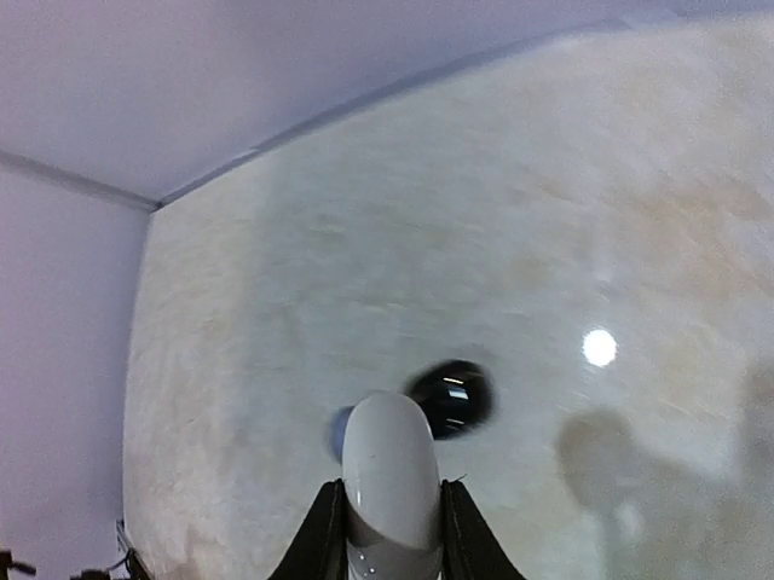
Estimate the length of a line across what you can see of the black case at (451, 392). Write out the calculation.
Actual size ≈ 4.4 cm
Endpoints: (435, 366), (473, 428)
Size in the image = √((473 − 435)² + (428 − 366)²) = 73 px
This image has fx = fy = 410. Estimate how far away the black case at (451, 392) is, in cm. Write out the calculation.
Distance from the camera = focal length × actual size ÷ size in the image = 410 × 4.4 ÷ 73 = 24.7 cm
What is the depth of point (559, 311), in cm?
22.7
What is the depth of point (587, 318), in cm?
21.5
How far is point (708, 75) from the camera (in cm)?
18.0
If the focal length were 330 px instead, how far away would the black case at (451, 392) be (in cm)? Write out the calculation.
Distance from the camera = focal length × actual size ÷ size in the image = 330 × 4.4 ÷ 73 = 19.9 cm
